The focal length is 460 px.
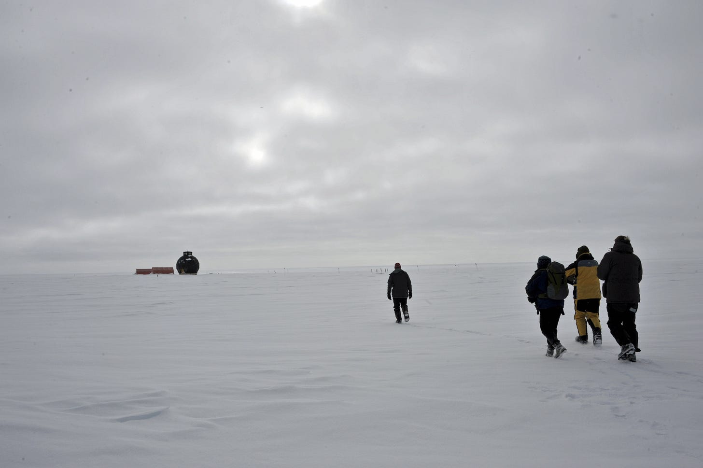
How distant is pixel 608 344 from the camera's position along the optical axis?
8805mm

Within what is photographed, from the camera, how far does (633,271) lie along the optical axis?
7344 mm

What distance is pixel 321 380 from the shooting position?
6008 millimetres

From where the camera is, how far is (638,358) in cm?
730

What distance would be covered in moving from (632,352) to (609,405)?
2.55 metres

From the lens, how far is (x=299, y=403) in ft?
16.2

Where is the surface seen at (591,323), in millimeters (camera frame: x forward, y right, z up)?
(8695, 4578, -1702)

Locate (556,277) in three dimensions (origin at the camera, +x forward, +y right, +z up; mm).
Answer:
(7750, 3490, -746)

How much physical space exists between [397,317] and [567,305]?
8.06 m

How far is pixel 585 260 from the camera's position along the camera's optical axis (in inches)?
349

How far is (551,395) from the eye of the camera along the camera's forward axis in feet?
17.2

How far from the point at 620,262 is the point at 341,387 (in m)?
5.03

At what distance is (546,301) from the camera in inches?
306

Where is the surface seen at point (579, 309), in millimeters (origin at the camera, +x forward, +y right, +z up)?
(8922, 4452, -1473)

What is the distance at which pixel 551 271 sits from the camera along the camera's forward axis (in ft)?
25.7
